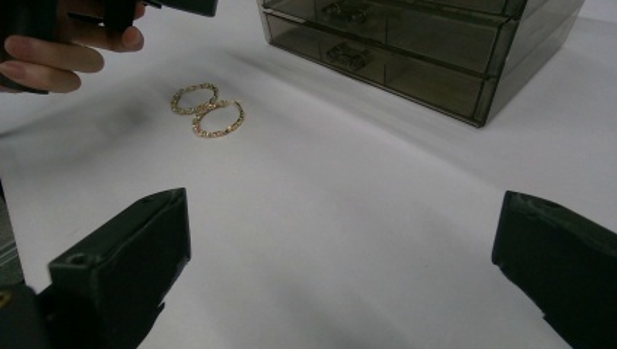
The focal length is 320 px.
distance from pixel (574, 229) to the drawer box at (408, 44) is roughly 18.0 centimeters
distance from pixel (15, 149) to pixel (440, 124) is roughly 36.2 centimeters
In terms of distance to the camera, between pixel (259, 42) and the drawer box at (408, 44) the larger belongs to pixel (259, 42).
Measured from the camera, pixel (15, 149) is 28.4 centimeters away.
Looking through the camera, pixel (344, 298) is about 15.0 centimeters away.
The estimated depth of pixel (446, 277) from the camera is 14.8 centimeters.
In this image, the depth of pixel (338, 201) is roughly 18.7 centimeters.
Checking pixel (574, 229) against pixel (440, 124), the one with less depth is pixel (574, 229).
